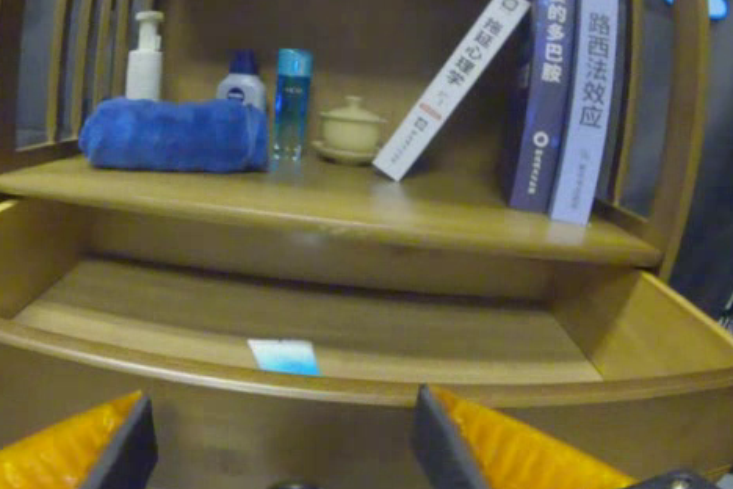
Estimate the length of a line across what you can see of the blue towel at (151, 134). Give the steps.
True span ≈ 16.7 cm
Endpoints: (80, 133), (267, 136)
Span in the image = sqrt((267 - 80)^2 + (136 - 133)^2) = 187 px
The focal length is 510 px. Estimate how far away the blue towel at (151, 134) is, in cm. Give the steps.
Distance = focal length * true span / span in the image = 510 * 16.7 / 187 = 45.5 cm
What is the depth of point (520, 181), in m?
0.421
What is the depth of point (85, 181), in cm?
38.7
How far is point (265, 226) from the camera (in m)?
0.344
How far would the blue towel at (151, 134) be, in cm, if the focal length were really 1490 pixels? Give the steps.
Distance = focal length * true span / span in the image = 1490 * 16.7 / 187 = 133.1 cm
